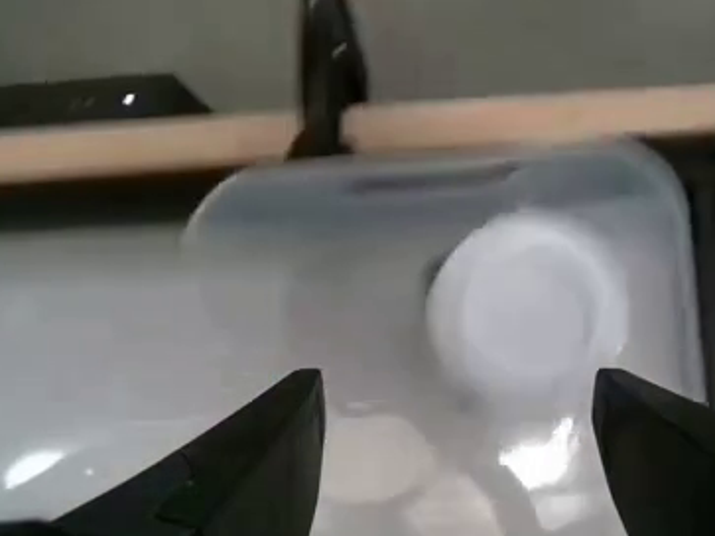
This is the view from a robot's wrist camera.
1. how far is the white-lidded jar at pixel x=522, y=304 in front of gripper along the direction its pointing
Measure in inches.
Something like 5.5 in.
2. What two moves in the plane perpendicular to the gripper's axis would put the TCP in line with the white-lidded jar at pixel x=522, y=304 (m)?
Shift 0.036 m right and 0.040 m down.
